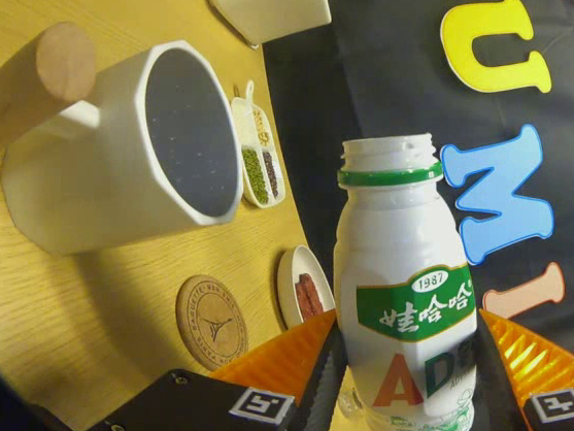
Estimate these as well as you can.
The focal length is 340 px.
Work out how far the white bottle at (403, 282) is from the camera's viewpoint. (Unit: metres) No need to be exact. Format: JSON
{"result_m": 0.10}
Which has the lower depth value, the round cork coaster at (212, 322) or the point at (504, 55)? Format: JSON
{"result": "round cork coaster at (212, 322)"}
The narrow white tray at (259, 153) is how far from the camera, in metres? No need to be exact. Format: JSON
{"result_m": 0.54}
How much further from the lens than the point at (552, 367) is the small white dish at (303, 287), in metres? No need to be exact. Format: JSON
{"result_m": 0.41}
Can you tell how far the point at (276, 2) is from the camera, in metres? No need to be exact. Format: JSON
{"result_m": 0.44}
